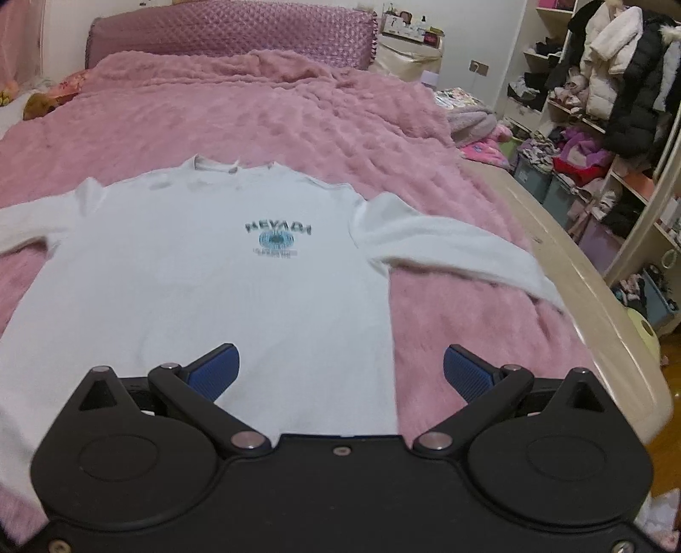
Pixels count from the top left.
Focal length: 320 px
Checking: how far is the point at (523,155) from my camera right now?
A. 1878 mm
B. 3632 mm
A. 1878 mm
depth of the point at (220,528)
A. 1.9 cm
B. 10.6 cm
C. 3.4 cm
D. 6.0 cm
C. 3.4 cm
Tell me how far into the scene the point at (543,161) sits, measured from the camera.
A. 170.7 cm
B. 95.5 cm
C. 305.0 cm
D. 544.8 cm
A. 170.7 cm
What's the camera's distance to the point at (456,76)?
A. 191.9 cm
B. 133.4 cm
A. 191.9 cm
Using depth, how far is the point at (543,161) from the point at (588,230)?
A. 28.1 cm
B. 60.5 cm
B. 60.5 cm
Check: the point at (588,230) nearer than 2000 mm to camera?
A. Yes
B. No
A. Yes
